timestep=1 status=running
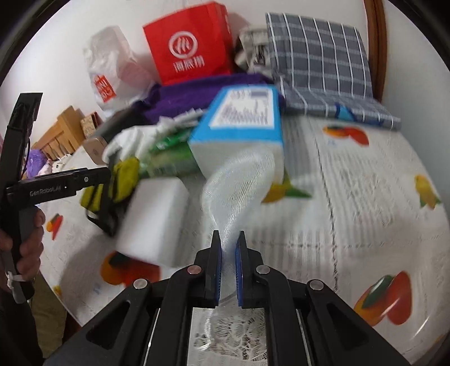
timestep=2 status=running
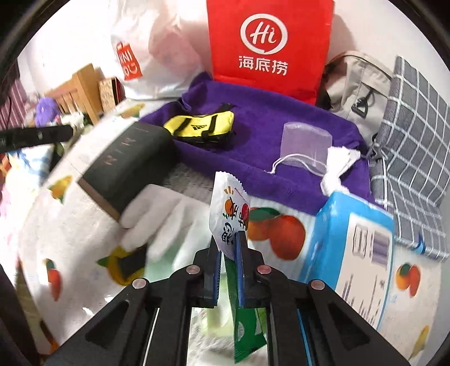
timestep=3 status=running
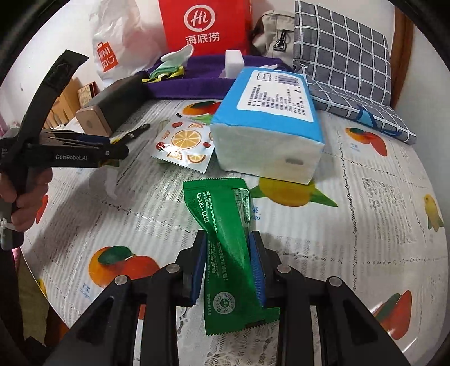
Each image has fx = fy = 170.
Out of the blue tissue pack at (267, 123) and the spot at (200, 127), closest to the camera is the blue tissue pack at (267, 123).
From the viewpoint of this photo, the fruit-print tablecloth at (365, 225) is 12 centimetres away.
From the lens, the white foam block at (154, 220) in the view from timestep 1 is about 14 centimetres away.
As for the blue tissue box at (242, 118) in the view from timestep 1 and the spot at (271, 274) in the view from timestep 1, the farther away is the blue tissue box at (242, 118) in the view from timestep 1.
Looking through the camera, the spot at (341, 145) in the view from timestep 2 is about 23 centimetres away.
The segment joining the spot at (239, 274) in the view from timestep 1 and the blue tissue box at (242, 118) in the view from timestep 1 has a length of 15 centimetres.
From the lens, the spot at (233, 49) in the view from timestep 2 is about 25 centimetres away.
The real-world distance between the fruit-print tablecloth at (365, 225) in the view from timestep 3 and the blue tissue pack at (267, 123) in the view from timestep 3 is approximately 13 centimetres.
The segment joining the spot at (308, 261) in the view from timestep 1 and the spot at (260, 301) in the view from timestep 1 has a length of 8 centimetres.
